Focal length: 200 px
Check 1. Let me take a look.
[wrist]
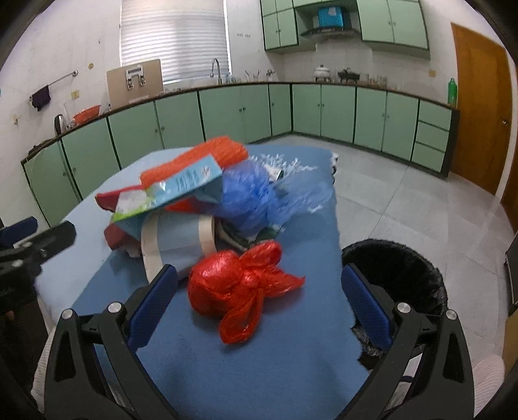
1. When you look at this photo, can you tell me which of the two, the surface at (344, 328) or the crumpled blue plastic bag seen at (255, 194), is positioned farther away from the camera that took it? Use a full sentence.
In this photo, of the surface at (344, 328) and the crumpled blue plastic bag seen at (255, 194), the more distant one is the crumpled blue plastic bag seen at (255, 194).
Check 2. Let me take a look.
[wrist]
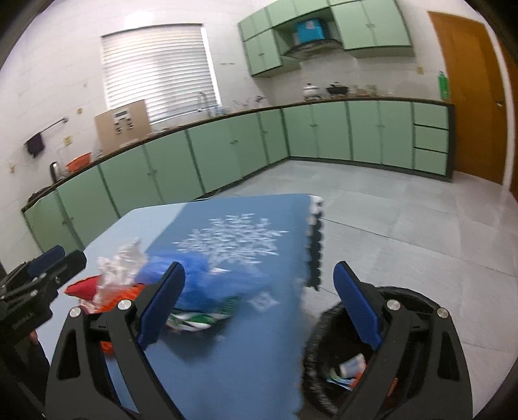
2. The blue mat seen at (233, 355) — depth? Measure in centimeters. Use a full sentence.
The blue mat seen at (233, 355) is at a depth of 15.6 cm.
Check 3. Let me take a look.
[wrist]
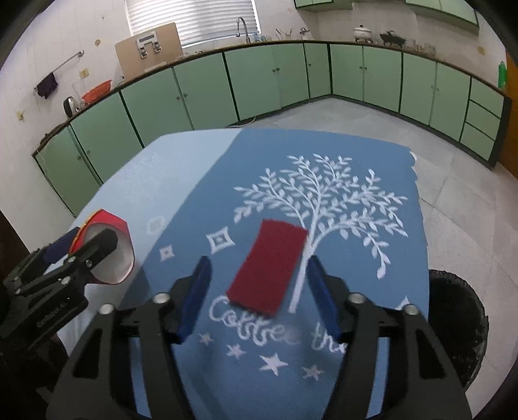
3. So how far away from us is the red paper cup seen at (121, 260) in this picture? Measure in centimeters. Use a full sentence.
The red paper cup seen at (121, 260) is at a depth of 12.6 cm.
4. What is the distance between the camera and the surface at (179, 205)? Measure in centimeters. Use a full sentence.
The surface at (179, 205) appears at a camera distance of 25.3 cm.
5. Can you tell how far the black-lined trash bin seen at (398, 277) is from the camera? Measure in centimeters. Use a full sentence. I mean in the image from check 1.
The z-distance from the camera to the black-lined trash bin seen at (398, 277) is 45.3 cm.
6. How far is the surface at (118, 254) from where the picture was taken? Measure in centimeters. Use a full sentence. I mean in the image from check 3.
Relative to the camera, the surface at (118, 254) sits at a depth of 12.5 cm.
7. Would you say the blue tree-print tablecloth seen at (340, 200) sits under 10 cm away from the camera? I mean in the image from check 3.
no
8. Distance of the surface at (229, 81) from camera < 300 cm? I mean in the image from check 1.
yes
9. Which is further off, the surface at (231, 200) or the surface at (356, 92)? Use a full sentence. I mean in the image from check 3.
Of the surface at (231, 200) and the surface at (356, 92), the camera is farther from the surface at (356, 92).
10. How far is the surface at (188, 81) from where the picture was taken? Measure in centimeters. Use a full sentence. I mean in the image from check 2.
From the lens, the surface at (188, 81) is about 194.0 cm away.
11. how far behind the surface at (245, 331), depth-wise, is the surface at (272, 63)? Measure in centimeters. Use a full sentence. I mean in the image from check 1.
Depth-wise, the surface at (272, 63) exceeds the surface at (245, 331) by 231.7 cm.
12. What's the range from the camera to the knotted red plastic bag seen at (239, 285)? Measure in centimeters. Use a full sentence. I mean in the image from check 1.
The knotted red plastic bag seen at (239, 285) appears at a camera distance of 14.4 cm.
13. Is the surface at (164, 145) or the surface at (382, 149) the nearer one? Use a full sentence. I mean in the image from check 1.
Between the surface at (164, 145) and the surface at (382, 149), the one closer to the camera is the surface at (164, 145).
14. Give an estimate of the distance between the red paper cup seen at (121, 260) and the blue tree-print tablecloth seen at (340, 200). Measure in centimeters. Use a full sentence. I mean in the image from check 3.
distance from the red paper cup seen at (121, 260) to the blue tree-print tablecloth seen at (340, 200) is roughly 22.2 cm
